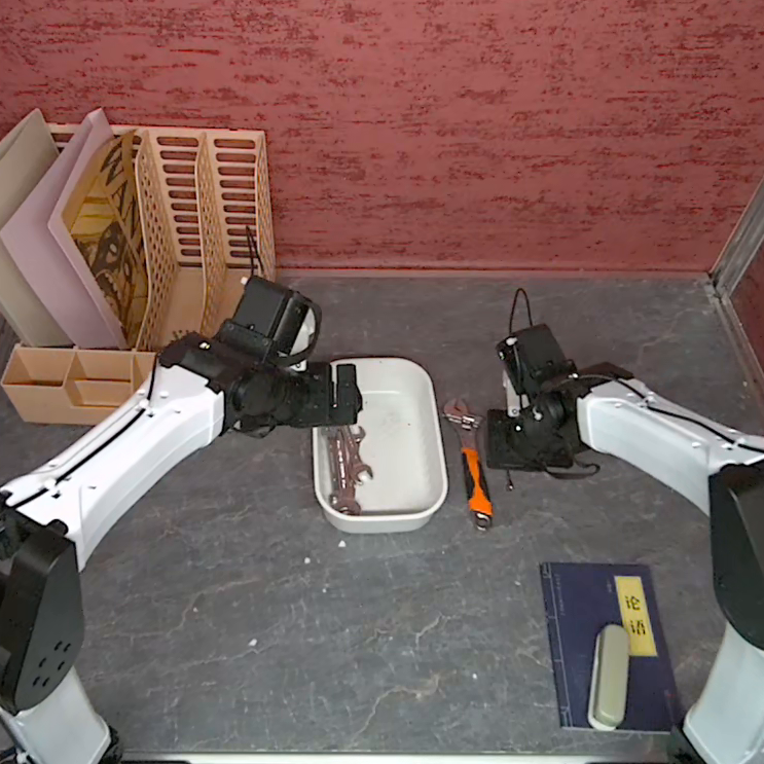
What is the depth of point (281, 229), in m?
1.181
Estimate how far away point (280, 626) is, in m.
0.869
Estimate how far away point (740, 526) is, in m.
0.500
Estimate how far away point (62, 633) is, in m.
0.481
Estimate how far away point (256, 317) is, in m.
0.682
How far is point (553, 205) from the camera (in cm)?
116.9
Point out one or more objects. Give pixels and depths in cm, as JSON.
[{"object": "orange handled adjustable wrench", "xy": [480, 506], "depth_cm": 96.1}, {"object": "beige eraser case", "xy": [610, 695], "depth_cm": 79.3}, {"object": "brown illustrated comic book", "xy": [112, 216], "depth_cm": 101.2}, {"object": "lilac folder board", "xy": [33, 245], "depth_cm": 90.9}, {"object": "dark blue notebook", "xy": [582, 601], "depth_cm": 88.8}]
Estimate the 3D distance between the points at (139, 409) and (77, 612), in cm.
14.7
